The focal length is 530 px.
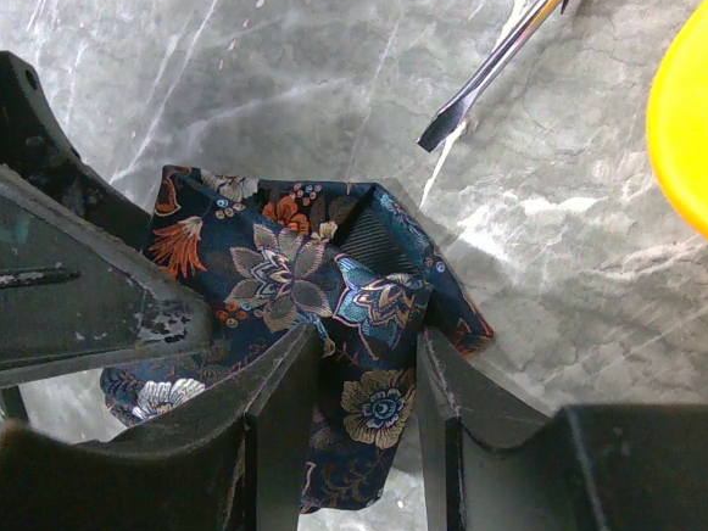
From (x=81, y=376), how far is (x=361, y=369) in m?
0.220

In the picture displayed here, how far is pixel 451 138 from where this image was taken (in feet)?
0.501

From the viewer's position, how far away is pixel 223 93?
215 millimetres

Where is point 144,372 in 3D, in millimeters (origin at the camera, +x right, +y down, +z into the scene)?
(-59, 30, 154)

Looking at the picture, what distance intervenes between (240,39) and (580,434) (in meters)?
0.210

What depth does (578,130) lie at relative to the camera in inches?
5.14

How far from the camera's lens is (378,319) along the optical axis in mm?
137

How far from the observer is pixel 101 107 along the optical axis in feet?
0.898

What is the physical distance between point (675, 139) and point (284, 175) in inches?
5.80

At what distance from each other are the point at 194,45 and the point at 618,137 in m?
0.177

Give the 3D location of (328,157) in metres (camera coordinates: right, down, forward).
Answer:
(-0.008, -0.037, 0.182)

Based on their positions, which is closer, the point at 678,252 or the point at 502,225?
the point at 678,252

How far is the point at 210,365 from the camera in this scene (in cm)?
14.9

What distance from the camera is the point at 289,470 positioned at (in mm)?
103

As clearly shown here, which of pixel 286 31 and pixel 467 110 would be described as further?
pixel 286 31

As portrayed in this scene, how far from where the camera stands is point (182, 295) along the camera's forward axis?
13.8cm

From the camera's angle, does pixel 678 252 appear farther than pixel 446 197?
No

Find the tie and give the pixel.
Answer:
(290, 274)
